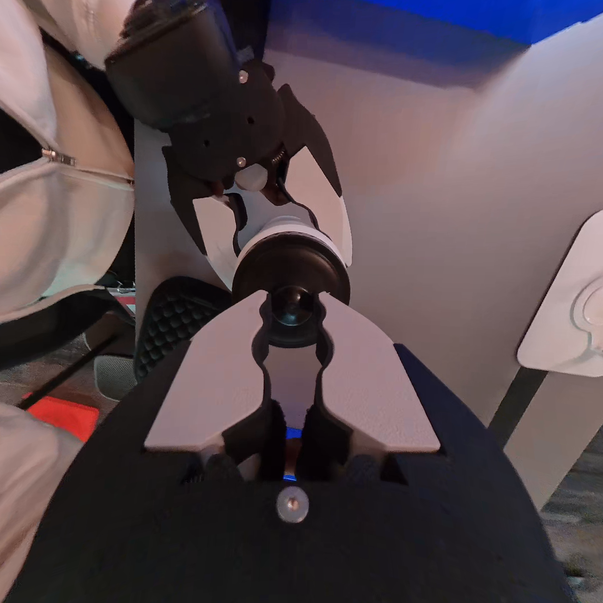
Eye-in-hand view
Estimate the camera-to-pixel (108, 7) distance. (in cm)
19.9 cm
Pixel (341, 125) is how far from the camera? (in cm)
31.2 cm
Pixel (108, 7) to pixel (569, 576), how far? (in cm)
319.9 cm
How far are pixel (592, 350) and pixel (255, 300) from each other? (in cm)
54.2 cm
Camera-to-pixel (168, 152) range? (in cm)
17.9 cm
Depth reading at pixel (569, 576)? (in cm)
180.6 cm
